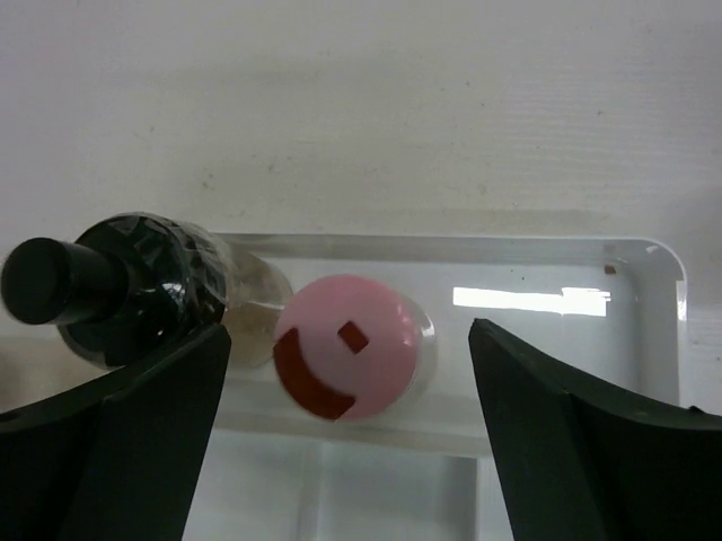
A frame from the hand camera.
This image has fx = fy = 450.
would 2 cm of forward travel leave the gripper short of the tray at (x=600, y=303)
yep
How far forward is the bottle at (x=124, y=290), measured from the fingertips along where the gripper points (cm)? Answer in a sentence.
That'd be 0.5 cm.
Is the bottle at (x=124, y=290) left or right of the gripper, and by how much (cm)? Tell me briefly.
7.0 cm to the left, more or less.
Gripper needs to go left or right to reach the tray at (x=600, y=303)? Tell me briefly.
Right.
